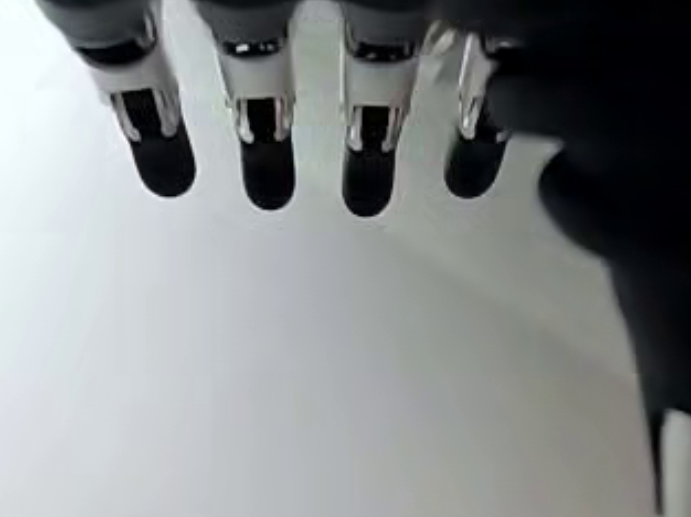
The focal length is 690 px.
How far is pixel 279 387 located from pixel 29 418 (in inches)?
17.23

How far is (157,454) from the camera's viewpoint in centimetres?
118.5

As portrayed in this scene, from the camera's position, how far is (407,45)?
5.03 inches

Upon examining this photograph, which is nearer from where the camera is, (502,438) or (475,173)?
(475,173)

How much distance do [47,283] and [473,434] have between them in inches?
33.42

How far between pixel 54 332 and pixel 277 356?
411 mm

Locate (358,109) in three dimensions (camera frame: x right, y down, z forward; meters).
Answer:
(0.003, -0.031, 0.155)

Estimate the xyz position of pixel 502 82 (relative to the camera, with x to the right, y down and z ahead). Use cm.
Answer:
(1.2, -1.4, 5.8)

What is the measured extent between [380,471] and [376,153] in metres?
1.086

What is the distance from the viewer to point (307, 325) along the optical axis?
4.325 ft

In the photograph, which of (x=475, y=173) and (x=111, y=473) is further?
(x=111, y=473)

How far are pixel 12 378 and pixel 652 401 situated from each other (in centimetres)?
134.9

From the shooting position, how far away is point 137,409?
48.16 inches

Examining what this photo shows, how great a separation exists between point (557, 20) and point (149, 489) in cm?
123.0

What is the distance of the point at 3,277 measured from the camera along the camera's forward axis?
134.7 centimetres

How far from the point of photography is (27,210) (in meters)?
1.419

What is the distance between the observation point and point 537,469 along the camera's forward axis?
1203mm

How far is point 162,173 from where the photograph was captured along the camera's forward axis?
0.596 feet

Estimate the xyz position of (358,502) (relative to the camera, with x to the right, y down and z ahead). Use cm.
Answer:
(2.2, 42.5, 115.7)

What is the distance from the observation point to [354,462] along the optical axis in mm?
1191
